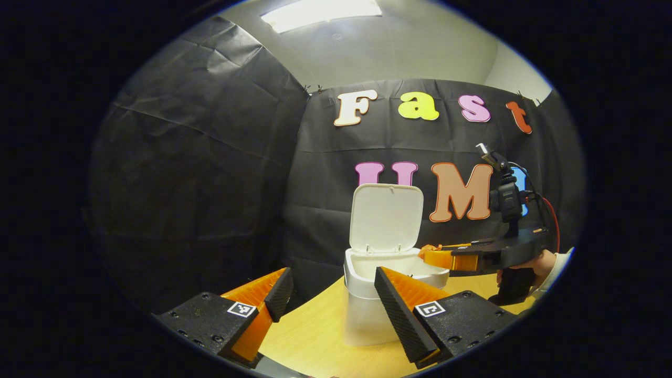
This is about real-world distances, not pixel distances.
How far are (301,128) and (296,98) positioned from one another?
23.4cm

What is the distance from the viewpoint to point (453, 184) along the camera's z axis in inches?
24.27

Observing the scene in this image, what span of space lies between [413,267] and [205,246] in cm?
64.8

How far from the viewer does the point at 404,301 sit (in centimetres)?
7.5

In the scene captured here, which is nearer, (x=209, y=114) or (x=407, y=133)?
(x=209, y=114)

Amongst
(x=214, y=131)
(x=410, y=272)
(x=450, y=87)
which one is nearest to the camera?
(x=410, y=272)

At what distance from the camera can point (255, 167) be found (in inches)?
25.82

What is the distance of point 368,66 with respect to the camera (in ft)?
4.564

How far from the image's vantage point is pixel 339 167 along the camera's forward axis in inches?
34.38

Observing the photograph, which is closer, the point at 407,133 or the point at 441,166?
the point at 441,166

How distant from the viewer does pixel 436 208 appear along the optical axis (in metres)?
0.653

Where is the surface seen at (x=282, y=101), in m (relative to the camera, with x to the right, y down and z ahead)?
(-0.293, -0.556, 0.759)

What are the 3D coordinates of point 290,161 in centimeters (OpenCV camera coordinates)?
(-26.8, -19.3, 94.3)

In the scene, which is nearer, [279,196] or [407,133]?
[407,133]

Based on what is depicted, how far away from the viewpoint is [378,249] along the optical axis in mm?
393

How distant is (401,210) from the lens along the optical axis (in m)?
0.389

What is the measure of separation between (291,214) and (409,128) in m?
0.855

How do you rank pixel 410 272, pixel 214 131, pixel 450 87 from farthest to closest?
pixel 450 87 → pixel 214 131 → pixel 410 272

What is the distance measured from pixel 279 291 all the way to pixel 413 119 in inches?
36.22

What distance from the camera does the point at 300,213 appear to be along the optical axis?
937mm

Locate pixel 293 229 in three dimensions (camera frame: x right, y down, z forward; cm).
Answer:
(-25.2, 26.1, 94.5)

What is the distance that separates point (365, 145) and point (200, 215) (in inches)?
31.91

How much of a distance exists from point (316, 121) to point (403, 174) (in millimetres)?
647
